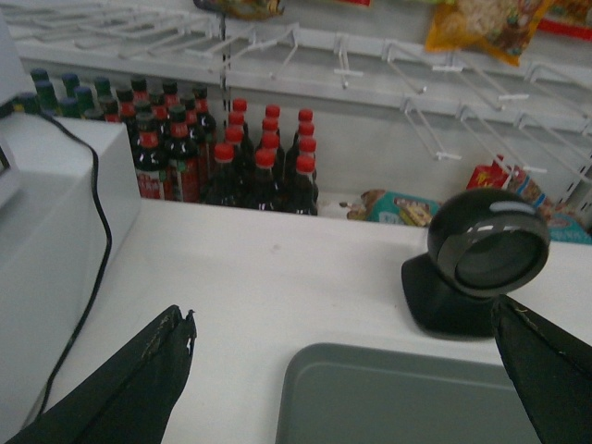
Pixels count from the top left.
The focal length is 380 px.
Operator: Pixel (532, 339) — depth? Tell me briefly.
Robot: 8.5cm, roughly.
Operator: How far off is pixel (329, 385) from whoever took this picture? Answer in a sentence.
Robot: I'd say 29.1cm.
Operator: Which is closest to the camera between pixel (165, 133) and pixel (577, 425)? Tell me briefly.
Robot: Pixel (577, 425), by the look of it.
Operator: I need to know which is nearer the camera, pixel (527, 127) or pixel (56, 227). Answer in a sentence.
Robot: Pixel (56, 227) sits closer.
Operator: Please determine how far apart pixel (454, 345) and pixel (532, 339) are. Tell me briefly.
Robot: Just about 28.0cm.
Operator: camera to pixel (454, 345) distance pls
Answer in a sentence.
Robot: I'd estimate 33.8cm.
Operator: What's the spatial distance between pixel (165, 133) and pixel (329, 385)? Tell me briefly.
Robot: Around 59.0cm, point to point.
